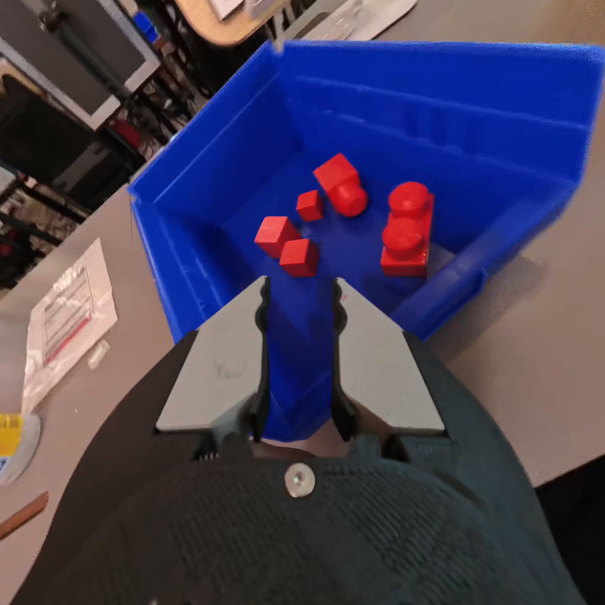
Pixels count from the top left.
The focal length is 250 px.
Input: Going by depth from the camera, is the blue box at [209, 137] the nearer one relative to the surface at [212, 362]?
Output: No
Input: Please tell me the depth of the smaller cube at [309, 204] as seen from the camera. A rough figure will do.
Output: Around 234mm
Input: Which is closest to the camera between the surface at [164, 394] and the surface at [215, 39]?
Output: The surface at [164, 394]
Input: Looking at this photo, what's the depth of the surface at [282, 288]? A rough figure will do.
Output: Around 243mm
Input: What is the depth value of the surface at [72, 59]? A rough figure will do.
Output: Around 546mm
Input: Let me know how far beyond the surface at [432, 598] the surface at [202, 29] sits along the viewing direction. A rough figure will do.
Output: Around 261mm
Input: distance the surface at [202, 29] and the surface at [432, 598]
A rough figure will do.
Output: Around 468mm
